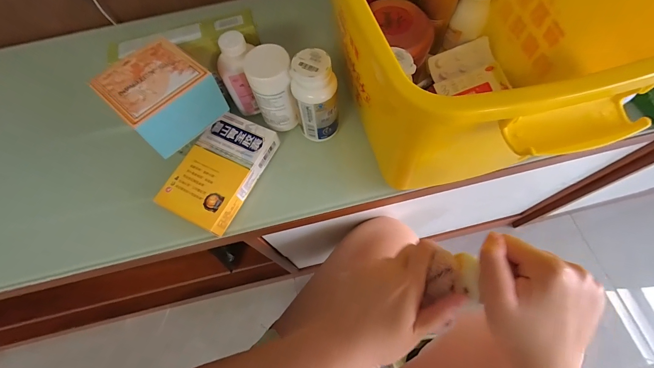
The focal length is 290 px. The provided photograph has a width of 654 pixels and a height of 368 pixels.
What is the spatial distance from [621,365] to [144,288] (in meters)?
1.057

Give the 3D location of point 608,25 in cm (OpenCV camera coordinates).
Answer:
(24.4, -13.7, 25.0)

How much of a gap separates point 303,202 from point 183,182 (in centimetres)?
16.1

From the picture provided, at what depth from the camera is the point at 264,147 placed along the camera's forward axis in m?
0.343

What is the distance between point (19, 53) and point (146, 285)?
0.471 metres

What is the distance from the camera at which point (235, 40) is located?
11.92 inches

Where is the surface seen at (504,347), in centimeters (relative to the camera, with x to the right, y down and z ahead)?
(13.2, 12.1, 21.4)

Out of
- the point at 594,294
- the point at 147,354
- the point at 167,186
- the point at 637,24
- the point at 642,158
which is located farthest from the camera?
the point at 147,354

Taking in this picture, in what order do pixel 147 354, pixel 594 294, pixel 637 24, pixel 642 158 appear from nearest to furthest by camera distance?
pixel 594 294, pixel 637 24, pixel 642 158, pixel 147 354

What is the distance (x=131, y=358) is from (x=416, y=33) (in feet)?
3.185

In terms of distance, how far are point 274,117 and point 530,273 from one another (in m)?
0.289

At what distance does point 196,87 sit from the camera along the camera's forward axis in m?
0.269

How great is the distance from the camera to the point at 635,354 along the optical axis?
2.185 ft

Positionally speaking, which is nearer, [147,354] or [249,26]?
[249,26]

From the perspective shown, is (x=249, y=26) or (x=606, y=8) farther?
(x=249, y=26)

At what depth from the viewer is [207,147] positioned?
13.49 inches

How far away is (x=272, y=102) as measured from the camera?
324mm

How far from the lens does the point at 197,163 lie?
0.336 m

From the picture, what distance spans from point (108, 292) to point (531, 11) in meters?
0.761

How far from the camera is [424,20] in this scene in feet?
1.087

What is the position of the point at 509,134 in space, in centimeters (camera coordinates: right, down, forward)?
(12.4, -3.4, 19.7)

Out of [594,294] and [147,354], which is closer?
[594,294]

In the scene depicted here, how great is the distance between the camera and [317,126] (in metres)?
0.336
